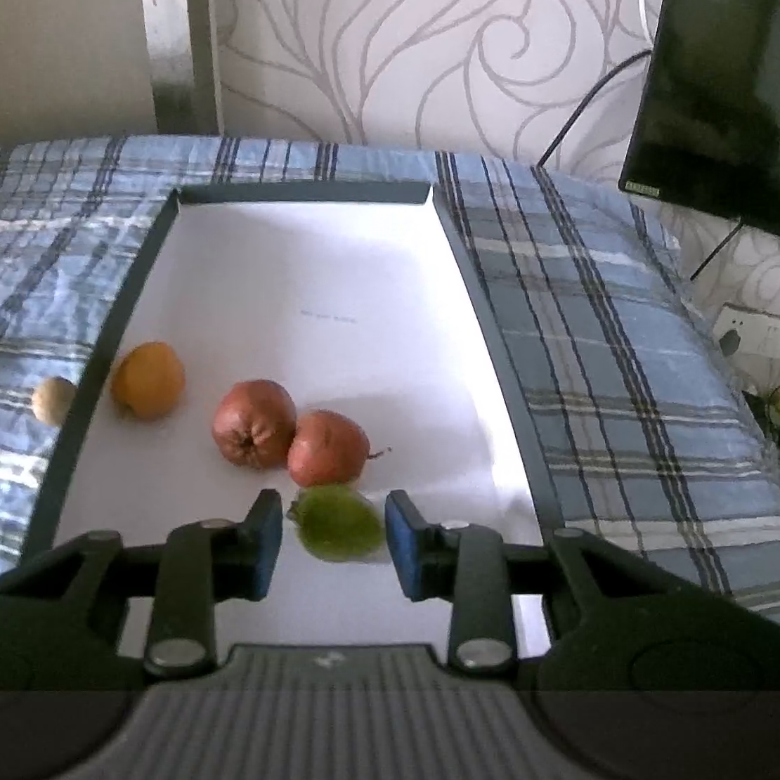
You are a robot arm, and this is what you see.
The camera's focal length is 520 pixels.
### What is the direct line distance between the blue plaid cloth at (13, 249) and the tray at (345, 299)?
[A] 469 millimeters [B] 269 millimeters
B

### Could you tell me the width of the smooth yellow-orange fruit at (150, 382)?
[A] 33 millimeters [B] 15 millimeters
A

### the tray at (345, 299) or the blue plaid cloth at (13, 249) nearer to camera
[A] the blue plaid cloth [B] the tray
B

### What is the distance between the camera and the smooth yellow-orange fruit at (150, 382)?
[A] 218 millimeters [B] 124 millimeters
A

